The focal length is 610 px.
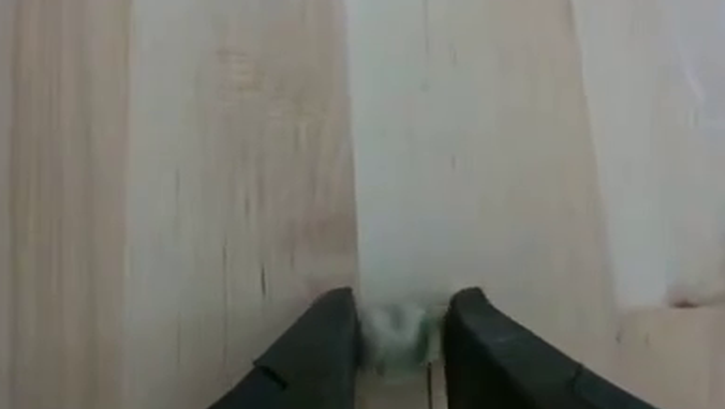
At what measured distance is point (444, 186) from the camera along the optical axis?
0.11 metres

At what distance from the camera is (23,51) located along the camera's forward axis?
0.11 m

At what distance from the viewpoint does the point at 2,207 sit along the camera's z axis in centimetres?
10.4

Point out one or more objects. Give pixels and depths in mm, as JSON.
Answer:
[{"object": "tiny pale Halloween decoration", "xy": [396, 336], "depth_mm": 99}]

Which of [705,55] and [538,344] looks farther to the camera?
[705,55]

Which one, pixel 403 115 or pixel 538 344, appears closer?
pixel 538 344

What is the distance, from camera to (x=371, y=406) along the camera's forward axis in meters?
0.10

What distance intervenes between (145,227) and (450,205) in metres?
0.05

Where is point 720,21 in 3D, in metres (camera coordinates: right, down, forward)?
(0.066, -0.033, 0.113)

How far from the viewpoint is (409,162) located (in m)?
0.11

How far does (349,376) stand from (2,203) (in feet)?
0.23

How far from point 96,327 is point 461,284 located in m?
0.06

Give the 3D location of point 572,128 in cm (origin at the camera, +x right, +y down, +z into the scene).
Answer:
(3.7, -1.3, 10.8)

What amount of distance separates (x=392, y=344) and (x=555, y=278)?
3.0 centimetres

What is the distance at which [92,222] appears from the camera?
0.10m

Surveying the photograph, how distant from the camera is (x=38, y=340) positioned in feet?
0.33

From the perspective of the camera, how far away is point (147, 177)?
10.5 centimetres

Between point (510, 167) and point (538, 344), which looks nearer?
point (538, 344)
